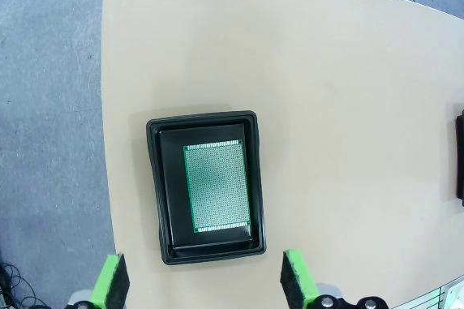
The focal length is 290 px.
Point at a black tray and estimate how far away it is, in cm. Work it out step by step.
Location: (170, 135)
Edge pixels: (200, 115), (216, 260)
Span in pixels = sqrt((216 - 200)^2 + (260 - 115)^2) = 146 px
Actual span: about 19.0 cm
Depth = focal length * actual span / span in pixels = 290 * 19.0 / 146 = 37.7 cm
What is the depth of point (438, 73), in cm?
41.6
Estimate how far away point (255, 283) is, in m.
0.413
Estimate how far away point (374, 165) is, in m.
0.415
